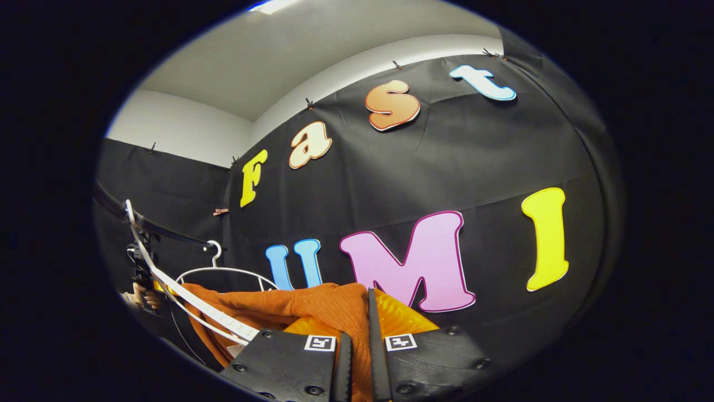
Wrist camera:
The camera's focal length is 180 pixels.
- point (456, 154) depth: 15.4in
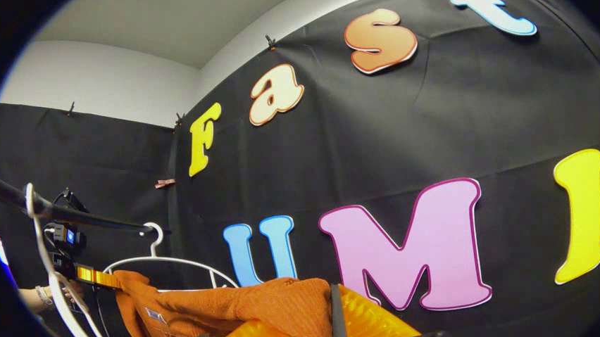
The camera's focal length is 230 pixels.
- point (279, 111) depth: 25.2in
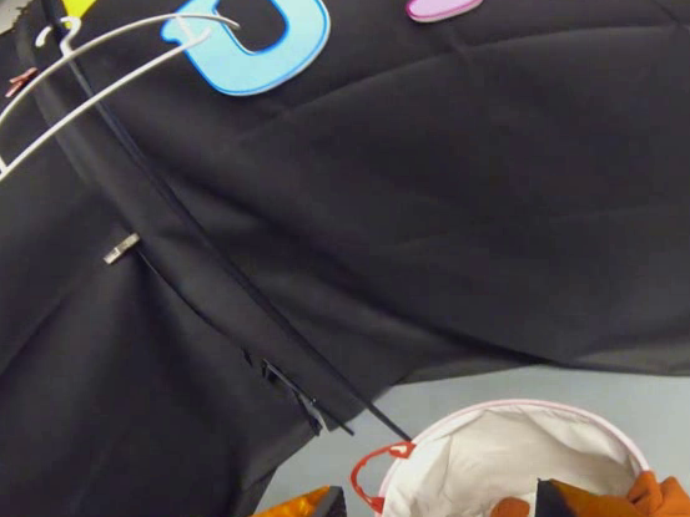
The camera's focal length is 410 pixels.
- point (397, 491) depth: 16.9in
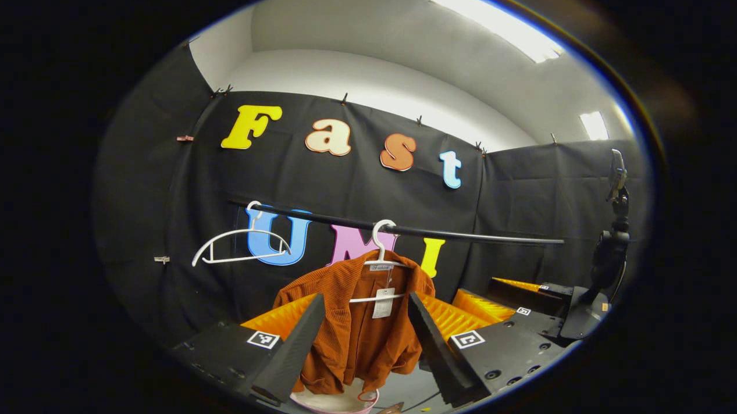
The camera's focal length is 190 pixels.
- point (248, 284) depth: 28.1in
